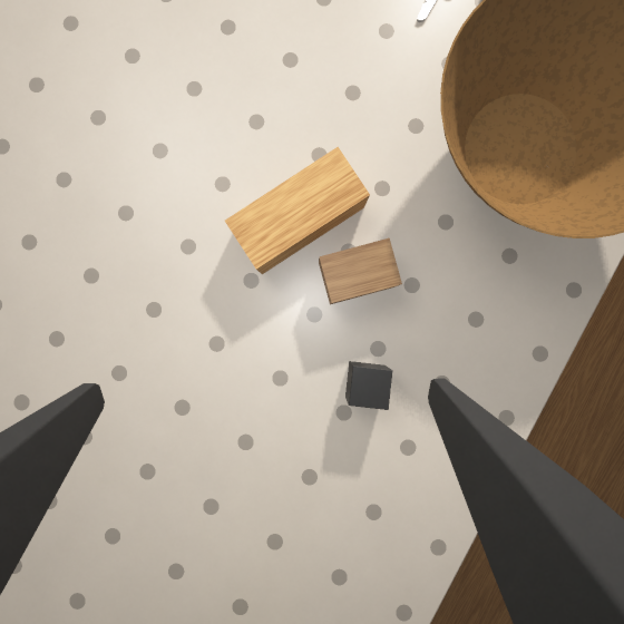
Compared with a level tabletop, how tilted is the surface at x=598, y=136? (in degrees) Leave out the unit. 53
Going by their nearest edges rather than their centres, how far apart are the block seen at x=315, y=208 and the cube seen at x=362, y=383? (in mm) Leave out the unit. 86
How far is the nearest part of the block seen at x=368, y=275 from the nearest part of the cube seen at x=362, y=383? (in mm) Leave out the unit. 43
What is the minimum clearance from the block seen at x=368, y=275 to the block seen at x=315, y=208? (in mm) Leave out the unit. 15
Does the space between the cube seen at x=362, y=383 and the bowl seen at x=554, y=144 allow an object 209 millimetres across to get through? nope
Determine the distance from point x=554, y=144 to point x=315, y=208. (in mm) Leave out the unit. 179
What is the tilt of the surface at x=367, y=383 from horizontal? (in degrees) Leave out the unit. 0
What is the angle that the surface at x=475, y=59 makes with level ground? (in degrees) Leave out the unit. 57
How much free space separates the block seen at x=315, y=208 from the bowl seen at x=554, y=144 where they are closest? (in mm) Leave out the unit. 51
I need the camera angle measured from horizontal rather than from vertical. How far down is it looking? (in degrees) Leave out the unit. 89
